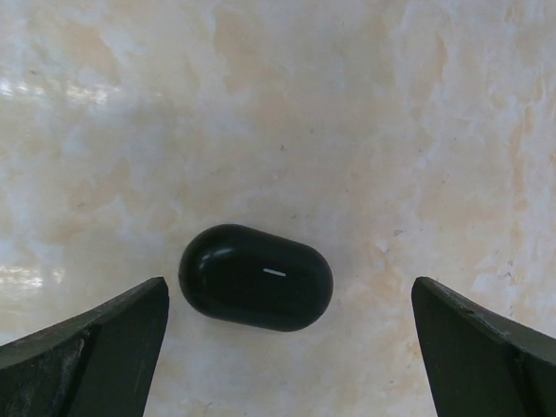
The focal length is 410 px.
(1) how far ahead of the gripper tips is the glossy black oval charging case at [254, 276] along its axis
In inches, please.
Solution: 0.4 inches
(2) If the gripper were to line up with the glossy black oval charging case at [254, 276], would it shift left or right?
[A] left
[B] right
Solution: A
